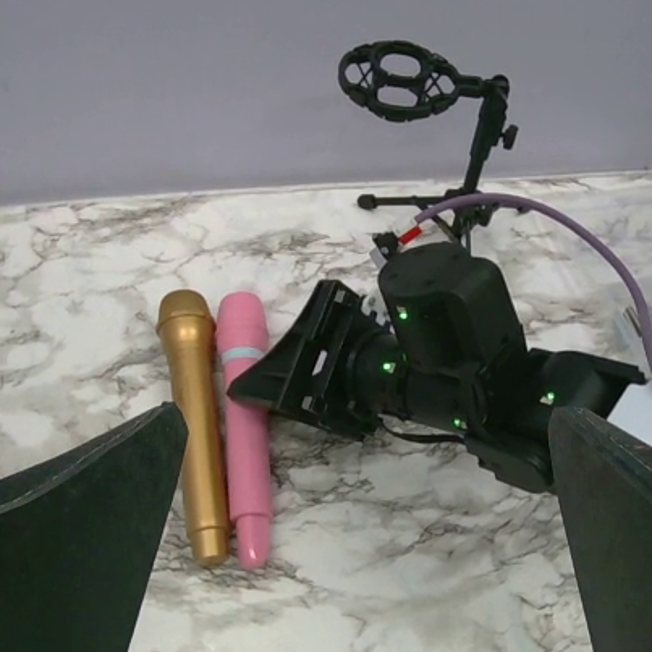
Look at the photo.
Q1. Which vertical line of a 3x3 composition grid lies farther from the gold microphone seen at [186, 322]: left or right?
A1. right

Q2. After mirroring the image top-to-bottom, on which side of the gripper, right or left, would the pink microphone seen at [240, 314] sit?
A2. left

